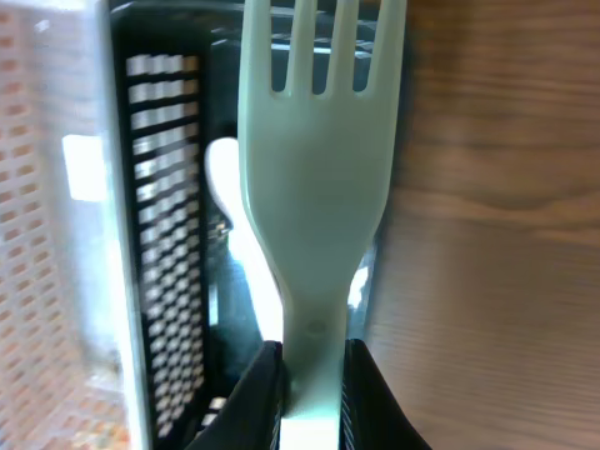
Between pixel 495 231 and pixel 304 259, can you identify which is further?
pixel 495 231

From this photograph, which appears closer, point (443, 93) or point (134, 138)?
point (134, 138)

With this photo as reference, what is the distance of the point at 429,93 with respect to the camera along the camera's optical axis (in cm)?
22.9

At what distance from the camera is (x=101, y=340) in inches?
13.77

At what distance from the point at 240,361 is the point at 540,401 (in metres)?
0.229

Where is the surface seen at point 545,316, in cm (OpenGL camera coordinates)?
(16.6, -6.2, -26.7)

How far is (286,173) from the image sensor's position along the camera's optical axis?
0.243 ft

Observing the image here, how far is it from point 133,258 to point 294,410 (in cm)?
16.4

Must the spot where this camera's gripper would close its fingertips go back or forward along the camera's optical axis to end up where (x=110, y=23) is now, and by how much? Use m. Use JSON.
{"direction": "forward", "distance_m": 0.068}

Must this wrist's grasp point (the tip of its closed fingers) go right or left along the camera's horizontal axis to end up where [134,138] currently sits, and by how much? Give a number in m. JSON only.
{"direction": "left", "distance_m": 0.080}

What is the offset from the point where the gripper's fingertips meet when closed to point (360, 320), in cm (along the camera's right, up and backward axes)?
(4.2, -3.5, -19.9)

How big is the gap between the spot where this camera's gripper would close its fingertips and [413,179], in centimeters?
18.0

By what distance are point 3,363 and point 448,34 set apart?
35.6 centimetres

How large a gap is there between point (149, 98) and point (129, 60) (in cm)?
2.1

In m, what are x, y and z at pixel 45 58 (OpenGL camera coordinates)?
(-0.163, 0.107, -0.262)

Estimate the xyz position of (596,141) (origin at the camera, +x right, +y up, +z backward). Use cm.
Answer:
(16.7, 4.7, -22.2)

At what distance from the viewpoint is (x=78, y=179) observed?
292 millimetres

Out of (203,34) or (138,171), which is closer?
(138,171)

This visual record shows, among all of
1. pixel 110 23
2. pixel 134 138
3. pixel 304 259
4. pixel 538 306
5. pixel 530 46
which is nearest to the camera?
pixel 304 259

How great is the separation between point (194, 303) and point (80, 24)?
192 millimetres

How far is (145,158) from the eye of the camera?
0.202 metres

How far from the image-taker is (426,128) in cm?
23.7

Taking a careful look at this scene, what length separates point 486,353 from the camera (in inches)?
11.26

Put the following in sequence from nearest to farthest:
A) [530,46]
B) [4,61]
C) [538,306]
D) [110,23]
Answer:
[110,23]
[530,46]
[4,61]
[538,306]

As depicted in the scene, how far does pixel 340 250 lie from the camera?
7.8cm

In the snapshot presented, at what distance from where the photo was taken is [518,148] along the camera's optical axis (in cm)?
23.1
